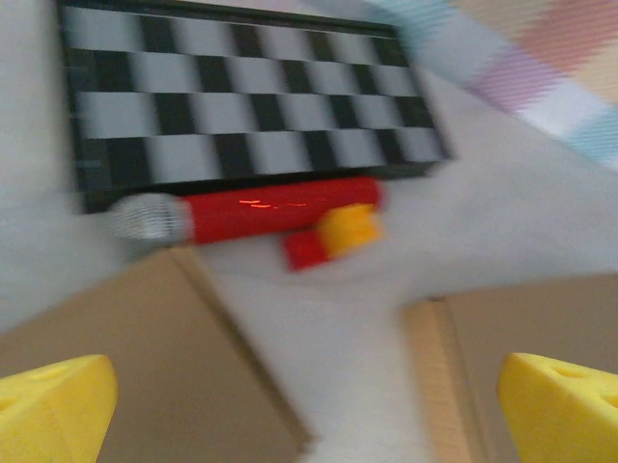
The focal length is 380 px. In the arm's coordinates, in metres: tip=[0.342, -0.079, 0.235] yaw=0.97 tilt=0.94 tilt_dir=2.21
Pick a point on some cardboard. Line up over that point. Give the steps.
Cardboard: at (200, 400)
Spot straight below the gripper: (199, 391)
Error right in the image ≈ 0.001 m
Error up in the image ≈ -0.004 m
Image right, in the arm's axes = (cos(yaw), sin(yaw)) = (cos(0.97), sin(0.97)) = (0.565, 0.825)
Image up, in the arm's axes = (-sin(yaw), cos(yaw)) = (-0.825, 0.565)
Move = error right * image right + error up * image up = 0.001 * (0.565, 0.825) + (-0.004) * (-0.825, 0.565) = (0.004, -0.001) m
Goal = tip + move = (0.342, -0.079) + (0.004, -0.001) = (0.346, -0.080) m
Distance to move = sqrt(0.004^2 + (-0.001)^2) = 0.004 m
Lined up before moving (within 0.02 m)? 0.004 < 0.02, so yes
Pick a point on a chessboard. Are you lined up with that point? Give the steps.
Chessboard: at (194, 96)
Spot straight below the gripper: (199, 391)
Error right in the image ≈ -0.026 m
Error up in the image ≈ 0.224 m
Image right, in the arm's axes = (cos(yaw), sin(yaw)) = (cos(0.97), sin(0.97)) = (0.565, 0.825)
Image up, in the arm's axes = (-sin(yaw), cos(yaw)) = (-0.825, 0.565)
Move = error right * image right + error up * image up = -0.026 * (0.565, 0.825) + 0.224 * (-0.825, 0.565) = (-0.199, 0.105) m
Goal = tip + move = (0.342, -0.079) + (-0.199, 0.105) = (0.143, 0.026) m
Distance to move = sqrt((-0.199)^2 + 0.105^2) = 0.225 m
Lined up (within 0.02 m)? 0.225 >= 0.02, so no
